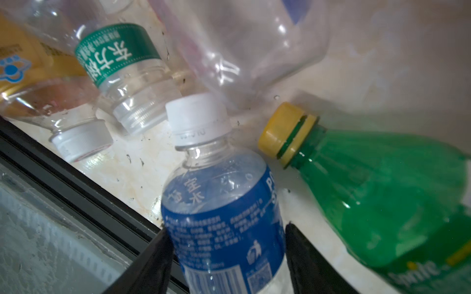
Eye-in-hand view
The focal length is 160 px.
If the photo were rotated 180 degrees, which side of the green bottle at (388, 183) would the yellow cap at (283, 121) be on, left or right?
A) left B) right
B) right

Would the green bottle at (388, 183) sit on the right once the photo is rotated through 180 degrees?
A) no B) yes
A) no

